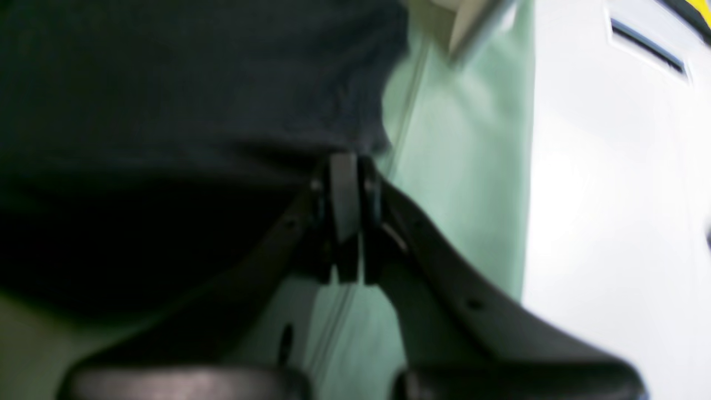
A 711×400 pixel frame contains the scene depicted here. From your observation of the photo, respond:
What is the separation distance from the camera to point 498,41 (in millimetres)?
404

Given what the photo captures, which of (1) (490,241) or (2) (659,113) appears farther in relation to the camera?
(2) (659,113)

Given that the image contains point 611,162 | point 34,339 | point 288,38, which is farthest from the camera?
point 611,162

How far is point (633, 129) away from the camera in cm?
43.6

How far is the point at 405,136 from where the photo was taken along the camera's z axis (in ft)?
1.054

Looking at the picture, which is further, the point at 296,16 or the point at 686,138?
the point at 686,138

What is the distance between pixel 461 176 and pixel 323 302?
19.2cm

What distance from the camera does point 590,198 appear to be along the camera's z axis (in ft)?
1.204

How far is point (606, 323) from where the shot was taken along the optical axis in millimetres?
322

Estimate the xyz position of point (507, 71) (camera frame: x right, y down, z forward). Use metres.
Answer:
(0.194, -0.166, 0.390)

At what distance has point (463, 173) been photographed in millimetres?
327

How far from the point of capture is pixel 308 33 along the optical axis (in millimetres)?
309

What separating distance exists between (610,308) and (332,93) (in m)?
0.374

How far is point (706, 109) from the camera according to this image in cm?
51.8

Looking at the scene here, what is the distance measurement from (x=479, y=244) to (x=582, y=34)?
16.38 inches

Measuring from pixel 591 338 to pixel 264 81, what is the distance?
1.356ft

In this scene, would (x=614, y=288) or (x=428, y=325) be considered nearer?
(x=428, y=325)

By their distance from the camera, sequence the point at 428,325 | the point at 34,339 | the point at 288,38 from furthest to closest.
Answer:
the point at 288,38 > the point at 34,339 > the point at 428,325

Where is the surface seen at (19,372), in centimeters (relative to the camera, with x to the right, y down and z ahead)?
(-21.5, 11.0, 18.8)

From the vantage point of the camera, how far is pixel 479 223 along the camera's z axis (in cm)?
31.3

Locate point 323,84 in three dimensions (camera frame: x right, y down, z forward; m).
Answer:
(-0.032, -0.112, 0.292)

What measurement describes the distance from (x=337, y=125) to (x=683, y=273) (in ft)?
1.545

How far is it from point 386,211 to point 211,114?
8.82 inches
